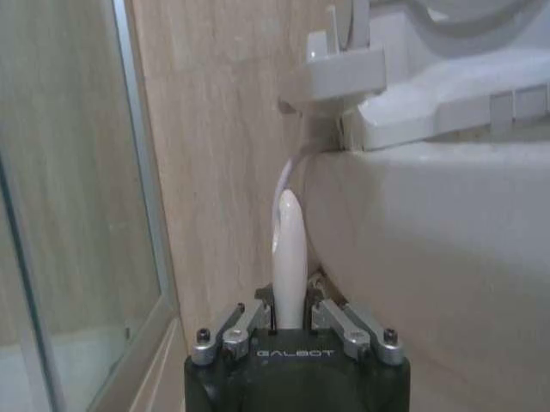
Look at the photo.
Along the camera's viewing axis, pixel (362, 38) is 35.5 centimeters out.
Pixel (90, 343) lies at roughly 45.2 centimeters from the camera.
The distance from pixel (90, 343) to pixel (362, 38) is 52.9 centimeters.
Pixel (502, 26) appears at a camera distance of 37.6 centimeters.
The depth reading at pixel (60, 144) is 42.6 centimeters.
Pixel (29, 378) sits 32.7 centimeters from the camera.
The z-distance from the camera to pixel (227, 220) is 66.7 centimeters.
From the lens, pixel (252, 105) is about 65.5 centimeters away.
